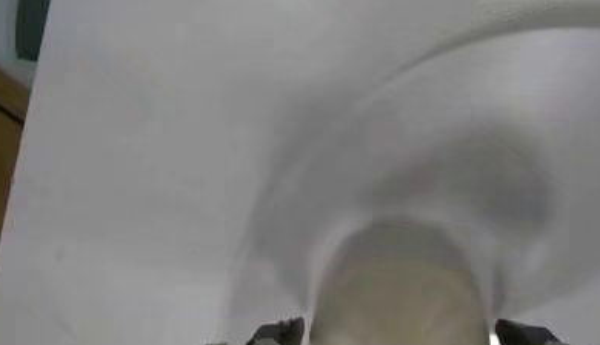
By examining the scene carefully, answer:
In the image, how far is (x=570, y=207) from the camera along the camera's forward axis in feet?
0.722

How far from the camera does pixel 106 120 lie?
0.283 m

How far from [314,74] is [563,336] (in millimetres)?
174

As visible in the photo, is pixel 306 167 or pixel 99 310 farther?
pixel 99 310

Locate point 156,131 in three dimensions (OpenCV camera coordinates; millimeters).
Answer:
(-72, -20, 276)

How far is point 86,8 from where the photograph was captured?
29.1 cm

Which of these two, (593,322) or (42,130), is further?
(42,130)

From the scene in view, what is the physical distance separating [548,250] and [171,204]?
18.7 cm

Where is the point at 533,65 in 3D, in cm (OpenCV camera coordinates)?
(10.3, -4.8, 21.7)

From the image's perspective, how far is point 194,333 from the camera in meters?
0.261

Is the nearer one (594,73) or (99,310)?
(594,73)

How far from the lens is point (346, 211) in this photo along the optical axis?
237 mm

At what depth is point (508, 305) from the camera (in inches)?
8.81

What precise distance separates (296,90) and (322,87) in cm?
1.3

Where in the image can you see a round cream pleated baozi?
[397,302]

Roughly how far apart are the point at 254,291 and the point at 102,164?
108mm

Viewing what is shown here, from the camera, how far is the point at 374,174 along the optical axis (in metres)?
0.235

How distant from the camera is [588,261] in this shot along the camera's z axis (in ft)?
0.712
